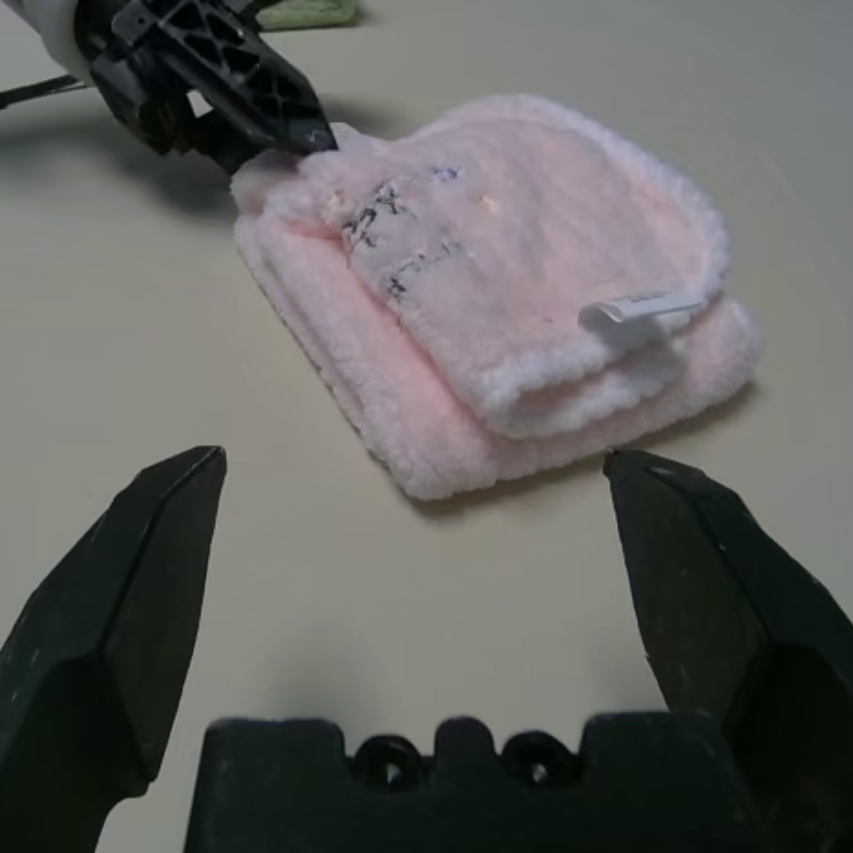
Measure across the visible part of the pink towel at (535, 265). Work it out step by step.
Real size ≈ 14.4 cm
Opposite edges: (306, 350), (705, 203)
Size in pixels = √((705 − 306)² + (350 − 203)²) = 425 px
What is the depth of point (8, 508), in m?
0.185
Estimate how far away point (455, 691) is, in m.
0.159
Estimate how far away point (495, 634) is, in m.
0.169
